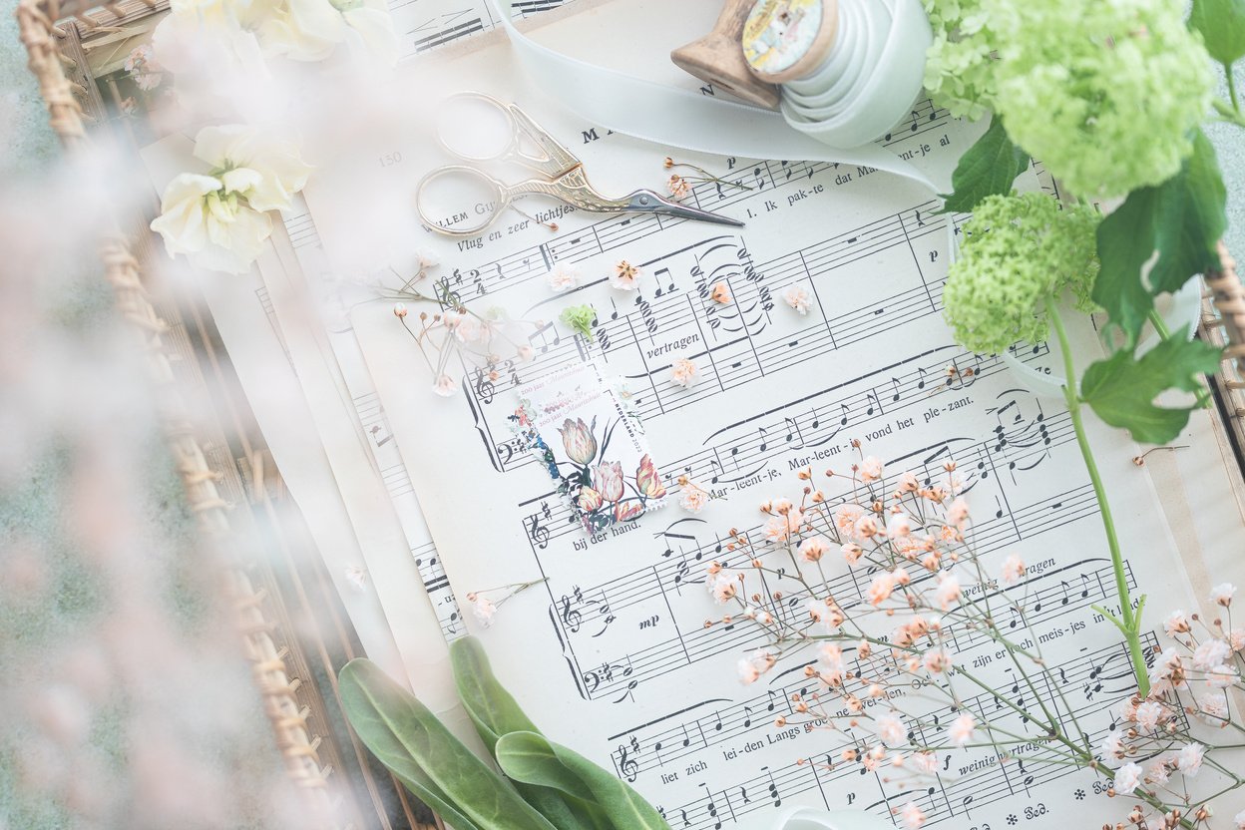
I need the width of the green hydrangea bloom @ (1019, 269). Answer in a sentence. My estimate is 1.9 inches.
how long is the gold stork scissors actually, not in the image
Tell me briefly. Somewhere around 3.7 inches.
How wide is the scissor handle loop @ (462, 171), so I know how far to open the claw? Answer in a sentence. I'd say 0.9 inches.
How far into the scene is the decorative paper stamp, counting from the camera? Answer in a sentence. The decorative paper stamp sits about 14.2 inches away.
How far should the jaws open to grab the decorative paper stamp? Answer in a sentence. I'd say 1.2 inches.
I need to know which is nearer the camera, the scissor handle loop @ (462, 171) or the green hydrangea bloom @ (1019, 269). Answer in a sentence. The green hydrangea bloom is nearer the lens.
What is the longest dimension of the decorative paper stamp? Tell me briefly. Maybe 2.0 inches.
